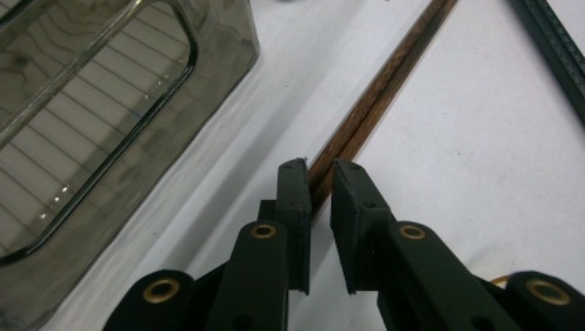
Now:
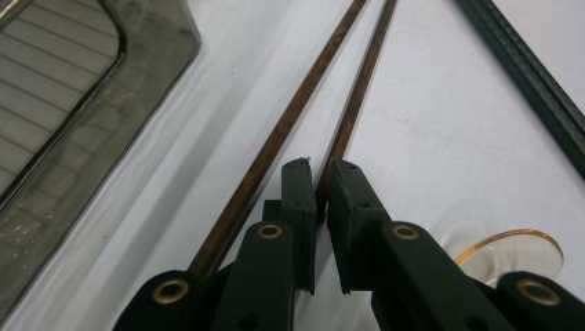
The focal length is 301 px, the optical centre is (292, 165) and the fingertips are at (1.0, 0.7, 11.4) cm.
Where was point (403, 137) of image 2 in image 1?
[454, 170]
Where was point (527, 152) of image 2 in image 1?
[583, 199]
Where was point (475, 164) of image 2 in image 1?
[528, 207]
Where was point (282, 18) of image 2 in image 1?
[341, 34]
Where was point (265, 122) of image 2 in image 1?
[316, 138]
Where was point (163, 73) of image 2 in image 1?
[222, 82]
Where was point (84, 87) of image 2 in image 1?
[157, 94]
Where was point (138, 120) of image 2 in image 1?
[195, 125]
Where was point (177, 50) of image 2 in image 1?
[237, 59]
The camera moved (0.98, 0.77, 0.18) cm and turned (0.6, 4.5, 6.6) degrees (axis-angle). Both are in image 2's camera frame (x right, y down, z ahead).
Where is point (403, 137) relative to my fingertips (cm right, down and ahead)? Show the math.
Same point in image 1: (454, 170)
Lens distortion: small
Corrected for the turn = (454, 170) rotated by (-0.6, -4.5, -6.6) degrees = (424, 156)
Shift in x = 424 - 403 = 21 px
Pixels from centre = 424 - 292 = 132 px
Depth = (focal length * move right - pixels from centre * move ahead) / shift = (301 * 0.98 - 132 * 0.18) / 21 = (294.98 - 23.76) / 21 = 271.22 / 21 = 12.9 cm
Right of the camera = (x - centre x) * depth / focal length = (403 - 292) * 12.9 / 301 = 4.8 cm
Down from the camera = (y - centre y) * depth / focal length = (137 - 165) * 12.9 / 301 = -1.2 cm
From the fingertips = (right, down, depth) - fingertips = (4.8, -1.2, 12.9) - (1.0, 0.7, 11.4) = (3.8, -1.9, 1.5) cm
Would the fingertips close on that exact spot? no
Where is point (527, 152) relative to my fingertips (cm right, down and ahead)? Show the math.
Same point in image 1: (583, 199)
Lens distortion: small
Corrected for the turn = (583, 199) rotated by (-0.6, -4.5, -6.6) degrees = (543, 170)
Shift in y = 170 - 152 = 18 px
Pixels from centre = 170 - 165 = 5 px
Depth = (focal length * move down - pixels from centre * move ahead) / shift = (301 * 0.77 - 5 * 0.18) / 18 = (231.77 - 0.9) / 18 = 230.87 / 18 = 12.8 cm
Right of the camera = (x - centre x) * depth / focal length = (527 - 292) * 12.8 / 301 = 10.0 cm
Down from the camera = (y - centre y) * depth / focal length = (152 - 165) * 12.8 / 301 = -0.6 cm
From the fingertips = (right, down, depth) - fingertips = (10.0, -0.6, 12.8) - (1.0, 0.7, 11.4) = (9.0, -1.3, 1.4) cm
Would the fingertips close on that exact spot? no
